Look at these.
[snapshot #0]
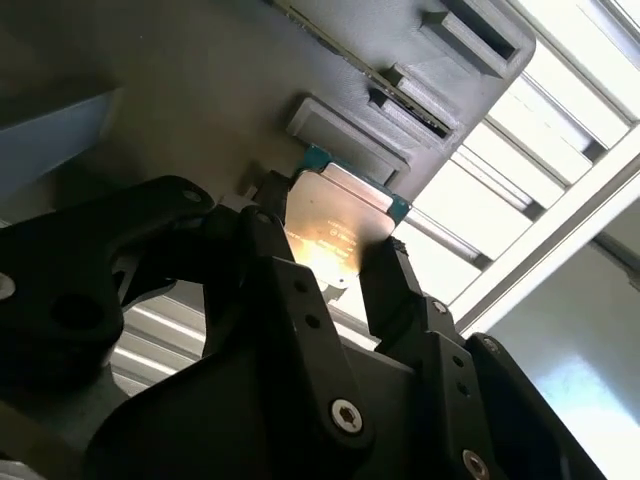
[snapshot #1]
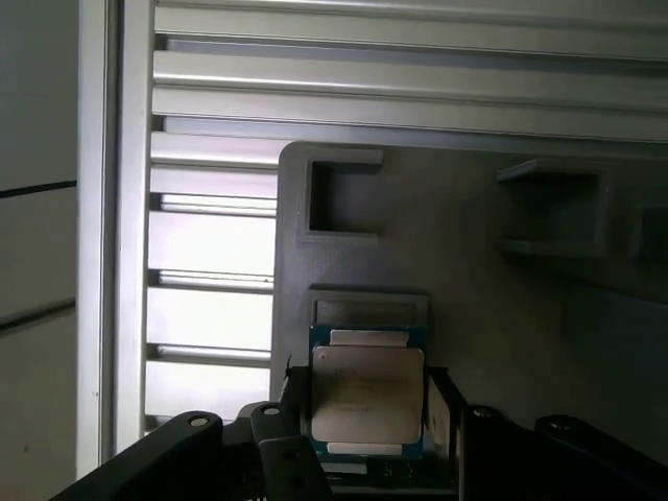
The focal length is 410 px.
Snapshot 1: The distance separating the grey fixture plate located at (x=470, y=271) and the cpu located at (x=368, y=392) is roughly 3.4 inches.
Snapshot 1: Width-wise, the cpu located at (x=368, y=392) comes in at 1.7 inches.
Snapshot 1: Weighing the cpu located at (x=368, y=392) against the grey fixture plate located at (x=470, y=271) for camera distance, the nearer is the cpu.
